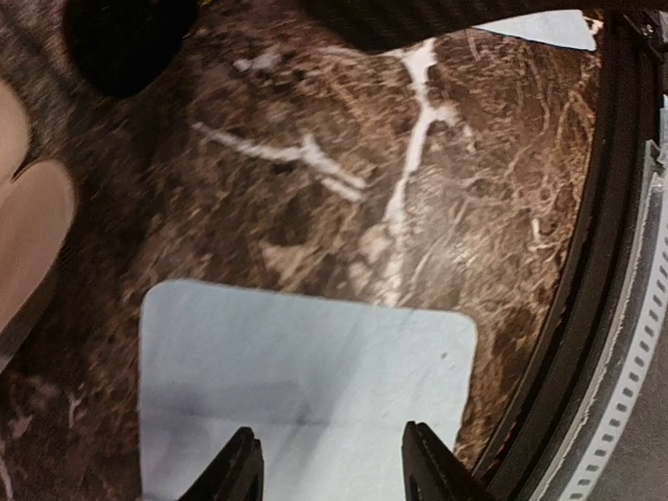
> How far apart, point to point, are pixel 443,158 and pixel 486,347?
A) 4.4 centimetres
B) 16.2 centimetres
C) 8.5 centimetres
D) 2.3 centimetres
C)
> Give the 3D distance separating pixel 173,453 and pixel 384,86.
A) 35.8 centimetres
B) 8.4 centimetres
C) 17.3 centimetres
C)
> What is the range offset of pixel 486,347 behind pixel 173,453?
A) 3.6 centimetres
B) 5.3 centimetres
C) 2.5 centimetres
C)
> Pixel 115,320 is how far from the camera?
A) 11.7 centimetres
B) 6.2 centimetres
A)
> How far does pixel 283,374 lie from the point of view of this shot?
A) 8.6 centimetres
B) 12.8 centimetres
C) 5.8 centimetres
B)
